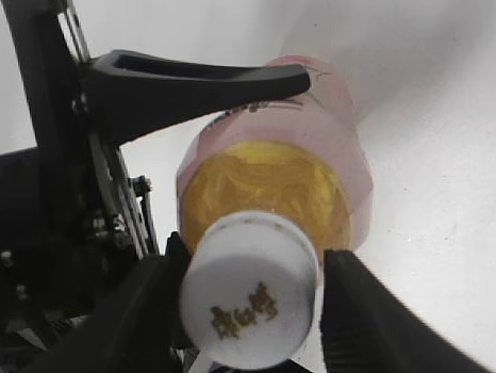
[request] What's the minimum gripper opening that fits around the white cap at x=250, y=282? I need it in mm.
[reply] 29 mm
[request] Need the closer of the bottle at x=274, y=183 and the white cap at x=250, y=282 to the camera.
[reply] the white cap
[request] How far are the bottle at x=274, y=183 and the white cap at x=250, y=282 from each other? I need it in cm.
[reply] 4.6 cm
